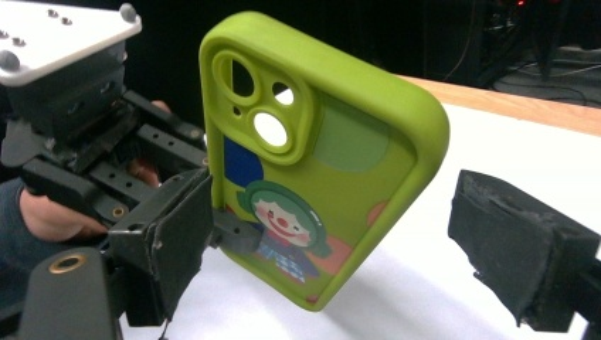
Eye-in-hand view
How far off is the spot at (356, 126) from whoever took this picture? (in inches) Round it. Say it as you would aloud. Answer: four inches
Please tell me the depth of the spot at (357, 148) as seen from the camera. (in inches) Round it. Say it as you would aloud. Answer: four inches
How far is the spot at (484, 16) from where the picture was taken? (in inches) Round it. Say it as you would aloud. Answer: fifty-three inches
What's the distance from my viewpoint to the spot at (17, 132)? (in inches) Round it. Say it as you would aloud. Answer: six inches
